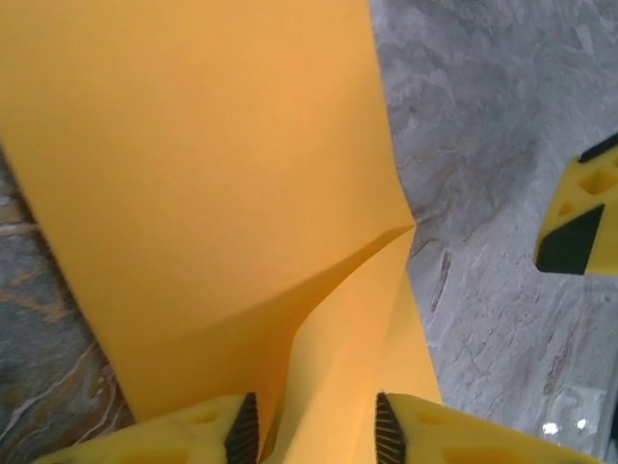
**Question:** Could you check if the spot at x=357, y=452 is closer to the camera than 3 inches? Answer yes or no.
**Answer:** no

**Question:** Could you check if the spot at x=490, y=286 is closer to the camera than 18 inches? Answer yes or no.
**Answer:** yes

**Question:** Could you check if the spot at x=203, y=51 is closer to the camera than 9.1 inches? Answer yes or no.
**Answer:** yes

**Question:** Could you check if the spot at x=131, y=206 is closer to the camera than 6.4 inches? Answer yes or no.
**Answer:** yes

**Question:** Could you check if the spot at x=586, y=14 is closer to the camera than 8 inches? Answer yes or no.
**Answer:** no

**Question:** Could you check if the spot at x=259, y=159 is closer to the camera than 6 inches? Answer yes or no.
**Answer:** yes

